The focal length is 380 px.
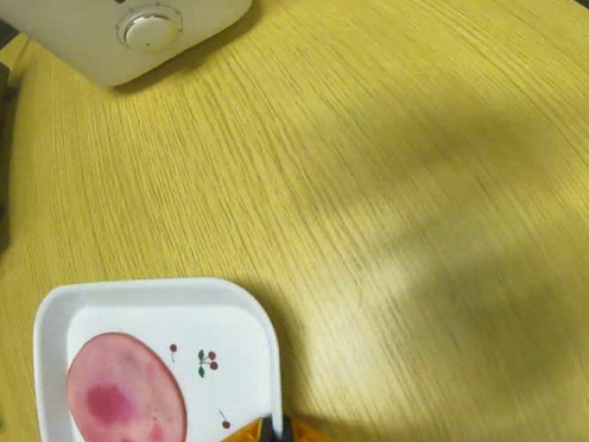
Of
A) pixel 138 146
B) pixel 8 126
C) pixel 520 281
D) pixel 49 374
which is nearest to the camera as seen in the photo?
pixel 520 281

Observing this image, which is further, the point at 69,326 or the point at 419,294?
the point at 69,326

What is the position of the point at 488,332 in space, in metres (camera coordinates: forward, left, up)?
(0.117, -0.069, -0.043)

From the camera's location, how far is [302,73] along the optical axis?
190 mm

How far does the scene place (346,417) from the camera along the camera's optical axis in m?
0.118

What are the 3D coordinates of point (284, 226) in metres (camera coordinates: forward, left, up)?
(0.156, 0.004, -0.002)

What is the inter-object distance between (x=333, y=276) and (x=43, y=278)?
17.6cm

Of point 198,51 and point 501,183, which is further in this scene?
point 198,51

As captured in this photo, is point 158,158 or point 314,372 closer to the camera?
point 314,372

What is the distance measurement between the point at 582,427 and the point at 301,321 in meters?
0.122

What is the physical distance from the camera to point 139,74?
0.216 meters

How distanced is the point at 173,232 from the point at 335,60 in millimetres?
132

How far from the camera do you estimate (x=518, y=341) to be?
4.39 inches

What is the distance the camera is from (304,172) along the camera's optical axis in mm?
164

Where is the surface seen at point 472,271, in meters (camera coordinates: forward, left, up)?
(0.126, -0.064, -0.019)

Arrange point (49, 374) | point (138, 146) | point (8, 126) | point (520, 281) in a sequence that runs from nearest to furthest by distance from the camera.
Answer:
point (520, 281) < point (49, 374) < point (138, 146) < point (8, 126)

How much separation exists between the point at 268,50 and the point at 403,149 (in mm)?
113

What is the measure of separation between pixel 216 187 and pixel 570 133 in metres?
0.166

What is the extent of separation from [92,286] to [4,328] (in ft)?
0.366

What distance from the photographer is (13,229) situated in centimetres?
22.5

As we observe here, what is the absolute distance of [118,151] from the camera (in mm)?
211

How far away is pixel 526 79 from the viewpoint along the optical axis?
0.494 feet

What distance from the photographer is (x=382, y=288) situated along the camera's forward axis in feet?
0.441
